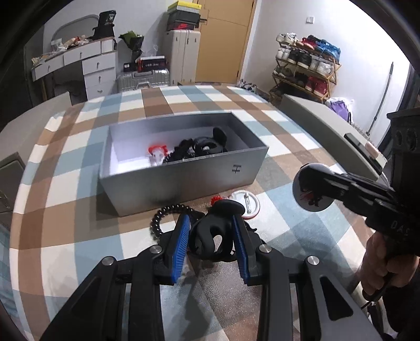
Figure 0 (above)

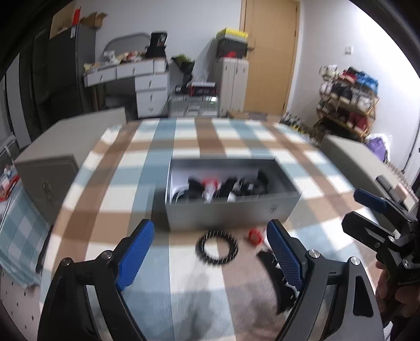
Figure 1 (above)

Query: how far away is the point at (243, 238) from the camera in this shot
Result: Around 8.4 inches
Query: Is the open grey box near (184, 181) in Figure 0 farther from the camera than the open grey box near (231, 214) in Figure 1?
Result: No
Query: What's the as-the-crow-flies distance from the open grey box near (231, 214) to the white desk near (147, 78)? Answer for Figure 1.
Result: Around 64.7 inches
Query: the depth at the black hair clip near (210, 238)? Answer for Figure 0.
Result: Around 4.3 inches
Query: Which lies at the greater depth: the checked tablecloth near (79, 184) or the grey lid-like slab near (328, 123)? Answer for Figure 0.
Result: The grey lid-like slab
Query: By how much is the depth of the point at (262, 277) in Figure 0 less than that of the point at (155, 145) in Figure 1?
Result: 13.1 inches
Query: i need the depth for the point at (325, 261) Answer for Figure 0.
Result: Around 5.9 inches
